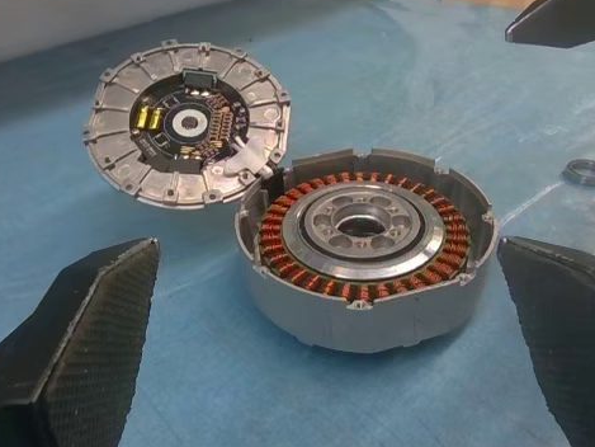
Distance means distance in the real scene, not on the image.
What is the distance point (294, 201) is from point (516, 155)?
0.490ft

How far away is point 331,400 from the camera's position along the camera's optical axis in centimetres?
16.2

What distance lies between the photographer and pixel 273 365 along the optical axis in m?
0.174

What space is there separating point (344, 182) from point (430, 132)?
0.406 feet

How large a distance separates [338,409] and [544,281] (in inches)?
3.60

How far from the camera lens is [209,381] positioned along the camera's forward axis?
0.169 metres

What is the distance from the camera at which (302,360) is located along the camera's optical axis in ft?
0.575

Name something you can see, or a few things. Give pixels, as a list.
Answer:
- small metal ring [588, 169]

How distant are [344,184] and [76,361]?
0.503 feet

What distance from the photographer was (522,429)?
152mm

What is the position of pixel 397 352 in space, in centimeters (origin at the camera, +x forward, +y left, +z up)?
(17.6, -3.5, -4.5)

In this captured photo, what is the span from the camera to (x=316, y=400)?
16.2 centimetres

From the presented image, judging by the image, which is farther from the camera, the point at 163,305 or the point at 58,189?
the point at 58,189

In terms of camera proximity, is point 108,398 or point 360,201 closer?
point 108,398

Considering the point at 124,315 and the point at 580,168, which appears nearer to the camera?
the point at 124,315

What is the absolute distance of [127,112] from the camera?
0.217m

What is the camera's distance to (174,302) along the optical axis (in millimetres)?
201

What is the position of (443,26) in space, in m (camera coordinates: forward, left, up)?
(0.490, -0.144, 0.195)
